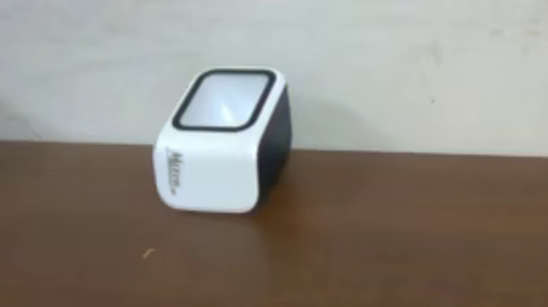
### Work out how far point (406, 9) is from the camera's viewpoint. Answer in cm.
Roughly 58.2 centimetres from the viewpoint.

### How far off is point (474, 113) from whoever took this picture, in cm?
Maybe 59.6 centimetres.

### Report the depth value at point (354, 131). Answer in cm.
Approximately 64.8 centimetres.

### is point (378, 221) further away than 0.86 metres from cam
no

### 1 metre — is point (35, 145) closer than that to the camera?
yes

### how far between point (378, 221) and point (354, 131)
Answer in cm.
roughly 15.3 centimetres

